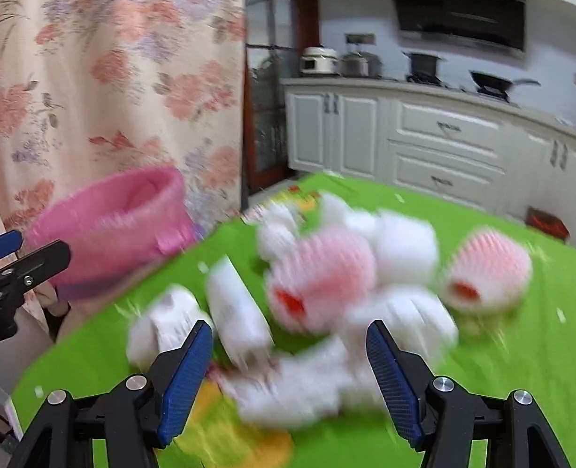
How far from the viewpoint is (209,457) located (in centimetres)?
14.0

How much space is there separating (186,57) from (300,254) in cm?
59.1

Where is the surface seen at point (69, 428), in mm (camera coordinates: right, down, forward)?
(-59, 50, 47)

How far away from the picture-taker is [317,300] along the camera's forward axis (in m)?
0.200

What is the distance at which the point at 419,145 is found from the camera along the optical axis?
59.07 inches

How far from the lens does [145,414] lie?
0.060 meters

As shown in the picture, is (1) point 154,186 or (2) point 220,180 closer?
(1) point 154,186

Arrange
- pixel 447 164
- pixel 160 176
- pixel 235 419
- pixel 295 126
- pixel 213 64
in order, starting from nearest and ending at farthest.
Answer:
pixel 235 419 → pixel 160 176 → pixel 213 64 → pixel 447 164 → pixel 295 126

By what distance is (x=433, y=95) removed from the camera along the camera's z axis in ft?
4.338

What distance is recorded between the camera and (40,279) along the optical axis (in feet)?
0.378

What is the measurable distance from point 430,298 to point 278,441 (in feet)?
0.434

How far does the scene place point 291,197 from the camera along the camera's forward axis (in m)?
0.465

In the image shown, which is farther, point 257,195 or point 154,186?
point 257,195

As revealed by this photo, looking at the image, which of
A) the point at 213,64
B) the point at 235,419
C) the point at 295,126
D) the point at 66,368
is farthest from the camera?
the point at 295,126

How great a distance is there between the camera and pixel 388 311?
5.99 inches

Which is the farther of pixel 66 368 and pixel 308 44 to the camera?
pixel 308 44

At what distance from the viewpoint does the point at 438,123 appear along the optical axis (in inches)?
54.13

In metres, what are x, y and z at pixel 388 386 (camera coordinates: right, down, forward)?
(0.034, 0.050, 0.083)

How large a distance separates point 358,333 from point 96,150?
0.571 meters

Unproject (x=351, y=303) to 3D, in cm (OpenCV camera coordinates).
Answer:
(4.5, 4.9, 19.8)

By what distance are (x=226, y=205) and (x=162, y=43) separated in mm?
462

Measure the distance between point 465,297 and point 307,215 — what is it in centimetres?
24.6

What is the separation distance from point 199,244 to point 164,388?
29.8cm
